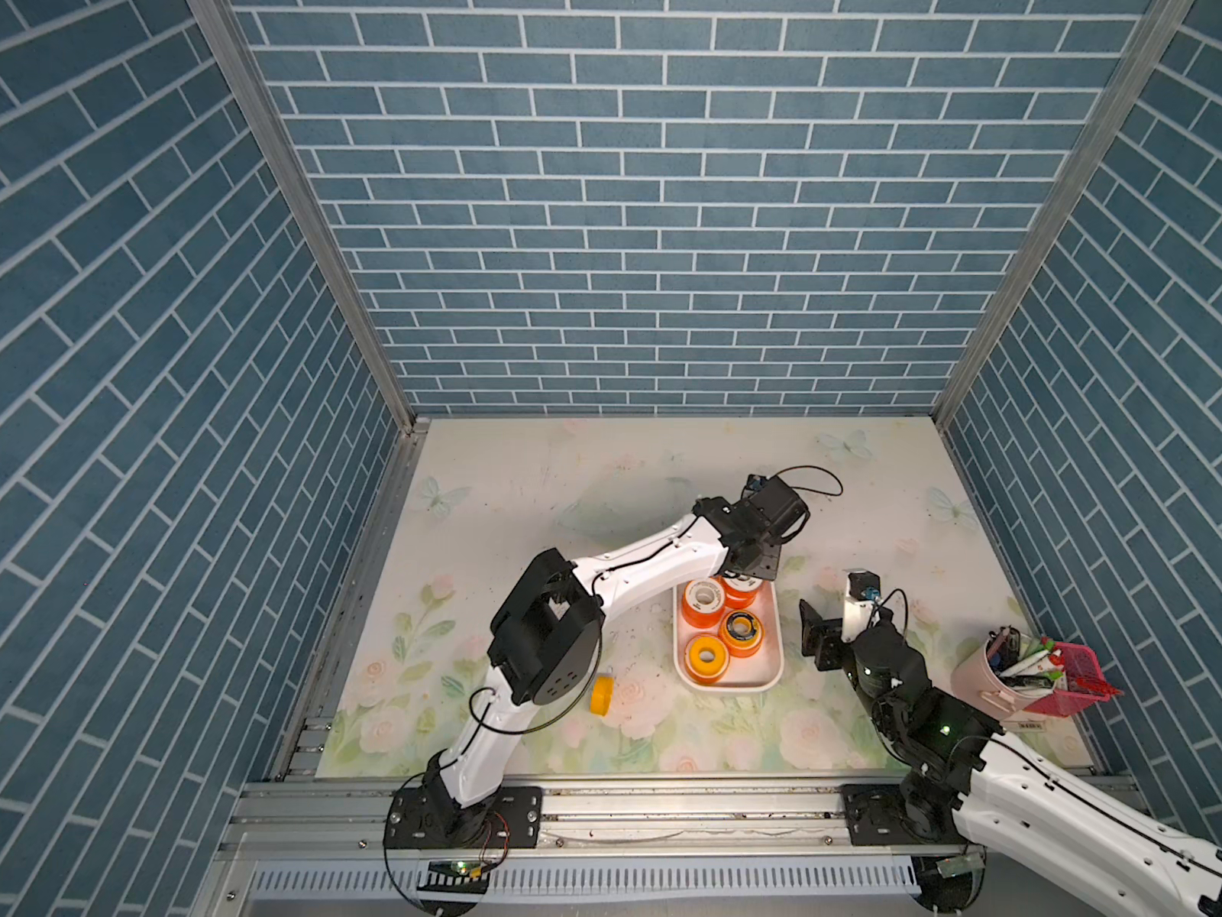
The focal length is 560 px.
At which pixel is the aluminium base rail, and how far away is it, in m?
(860, 812), 0.750 m
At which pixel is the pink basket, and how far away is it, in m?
(1078, 698), 0.794 m
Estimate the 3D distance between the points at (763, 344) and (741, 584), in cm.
48.7
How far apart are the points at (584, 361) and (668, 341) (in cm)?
17.9
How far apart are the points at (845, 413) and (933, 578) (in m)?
0.426
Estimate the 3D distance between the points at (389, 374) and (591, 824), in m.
0.906
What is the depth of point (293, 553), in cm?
87.8
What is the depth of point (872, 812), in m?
0.750
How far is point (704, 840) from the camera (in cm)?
74.4
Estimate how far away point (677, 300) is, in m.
1.045
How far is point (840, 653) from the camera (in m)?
0.732
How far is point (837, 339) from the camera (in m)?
1.120
